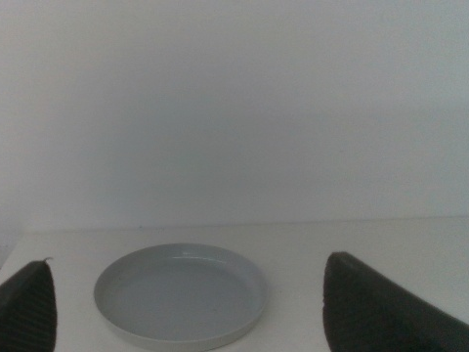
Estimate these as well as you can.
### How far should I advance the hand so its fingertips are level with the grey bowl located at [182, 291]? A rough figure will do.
31 cm

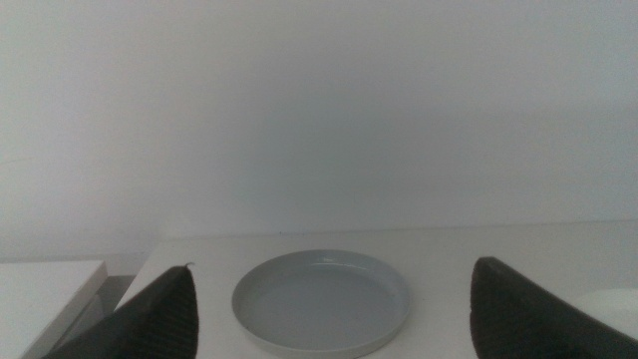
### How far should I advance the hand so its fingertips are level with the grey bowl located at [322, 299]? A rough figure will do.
30 cm

